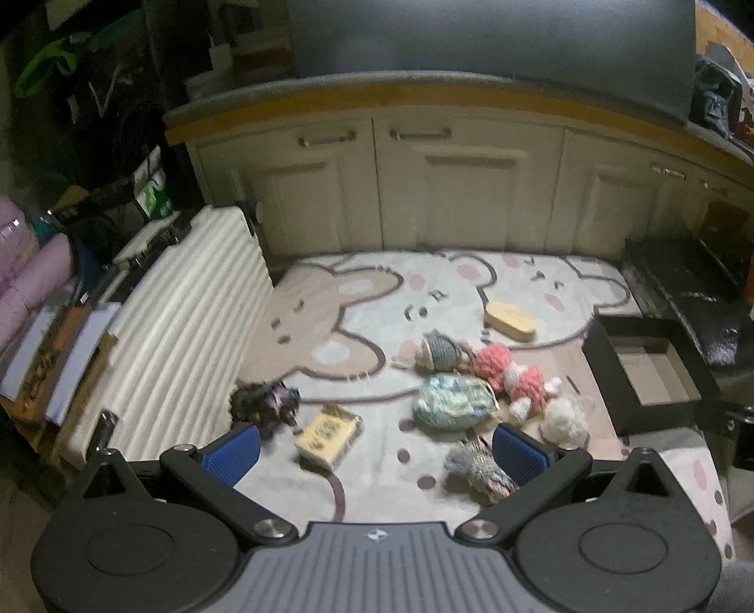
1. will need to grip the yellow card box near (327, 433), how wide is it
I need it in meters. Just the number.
0.060
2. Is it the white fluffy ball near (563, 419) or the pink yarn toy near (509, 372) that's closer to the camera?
white fluffy ball
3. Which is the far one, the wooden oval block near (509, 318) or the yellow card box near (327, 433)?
wooden oval block
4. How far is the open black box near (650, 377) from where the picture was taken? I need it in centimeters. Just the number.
44.4
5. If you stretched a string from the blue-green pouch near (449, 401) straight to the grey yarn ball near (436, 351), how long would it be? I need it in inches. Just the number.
3.0
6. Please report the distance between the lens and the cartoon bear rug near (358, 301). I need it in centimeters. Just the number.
62.2
